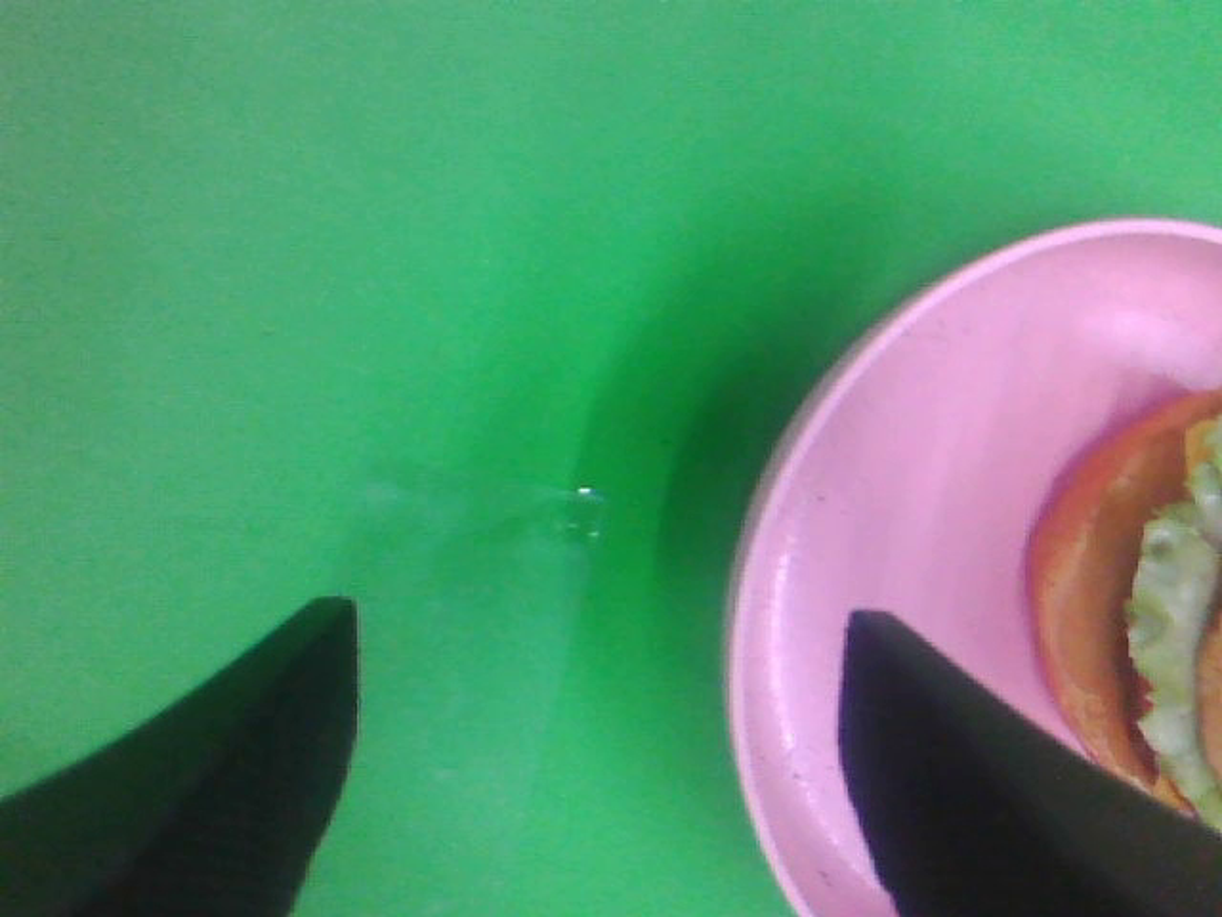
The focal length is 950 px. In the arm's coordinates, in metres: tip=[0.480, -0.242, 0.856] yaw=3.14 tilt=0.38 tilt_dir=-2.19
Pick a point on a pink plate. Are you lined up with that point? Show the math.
Pink plate: at (913, 469)
Going straight down, the gripper lands at: (509, 543)
Gap right in the picture: about 0.094 m
Gap up in the picture: about 0.015 m
Picture right, in the arm's axes = (cos(yaw), sin(yaw)) = (cos(3.14), sin(3.14)) = (-1.000, 0.002)
Picture up, in the arm's axes = (-sin(yaw), cos(yaw)) = (-0.002, -1.000)
Move = gap right * picture right + gap up * picture up = 0.094 * (-1.000, 0.002) + 0.015 * (-0.002, -1.000) = (-0.094, -0.015) m
Goal = tip + move = (0.480, -0.242) + (-0.094, -0.015) = (0.386, -0.257) m
Length of the move = sqrt((-0.094)^2 + (-0.015)^2) = 0.095 m
Lined up (within 0.02 m)? 0.095 >= 0.02, so no
